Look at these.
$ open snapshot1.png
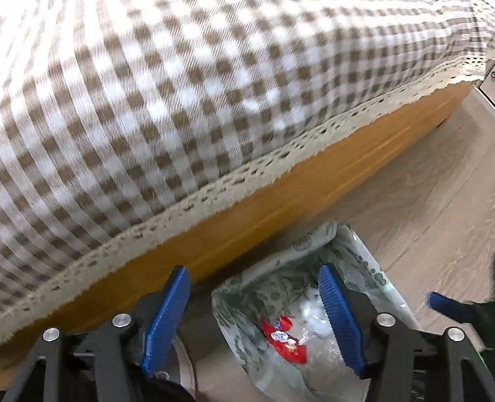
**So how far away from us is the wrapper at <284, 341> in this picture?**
43.4 centimetres

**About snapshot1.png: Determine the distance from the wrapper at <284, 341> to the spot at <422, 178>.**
54.2 centimetres

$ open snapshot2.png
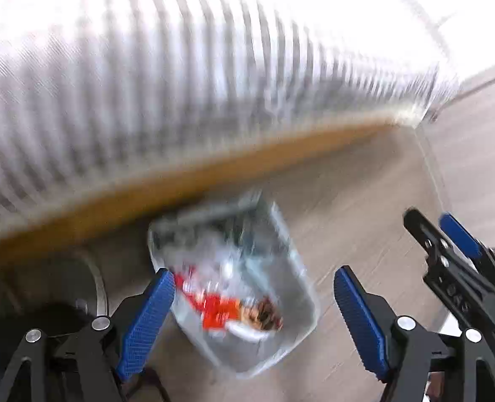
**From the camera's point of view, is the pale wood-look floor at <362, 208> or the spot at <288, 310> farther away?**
the pale wood-look floor at <362, 208>

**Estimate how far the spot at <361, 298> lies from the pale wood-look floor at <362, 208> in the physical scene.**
79.6 centimetres

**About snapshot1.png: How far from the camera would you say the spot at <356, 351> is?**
6.6 centimetres

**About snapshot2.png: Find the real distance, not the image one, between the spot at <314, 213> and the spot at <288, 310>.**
29.3 centimetres

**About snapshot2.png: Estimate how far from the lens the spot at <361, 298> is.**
8.8 centimetres

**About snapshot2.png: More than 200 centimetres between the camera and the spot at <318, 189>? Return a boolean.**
false

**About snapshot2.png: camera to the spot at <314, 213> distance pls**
70.7 centimetres

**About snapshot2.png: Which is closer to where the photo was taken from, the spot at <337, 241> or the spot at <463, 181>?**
the spot at <337, 241>

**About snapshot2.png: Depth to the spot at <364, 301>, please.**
8.6 centimetres

